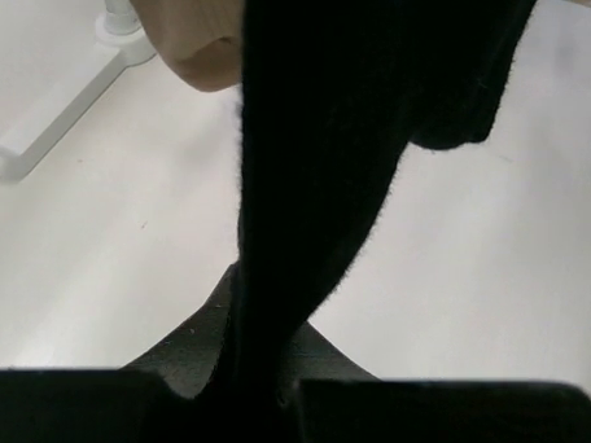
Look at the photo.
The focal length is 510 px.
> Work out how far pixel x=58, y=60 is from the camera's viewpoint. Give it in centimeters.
The distance between the lens and pixel x=58, y=60 is 46.6 centimeters.
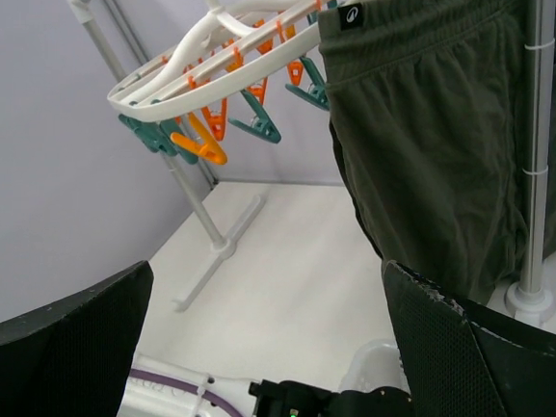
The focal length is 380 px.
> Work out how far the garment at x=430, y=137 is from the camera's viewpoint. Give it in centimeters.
The distance between the lens and the garment at x=430, y=137 is 33.0 centimeters.
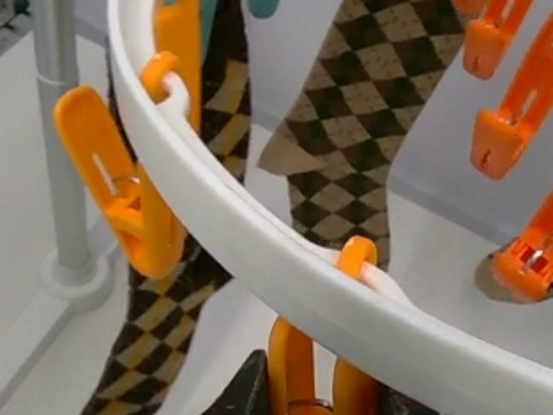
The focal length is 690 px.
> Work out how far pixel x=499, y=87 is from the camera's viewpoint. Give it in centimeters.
The distance between the lens and pixel x=499, y=87 is 63.1 centimeters.
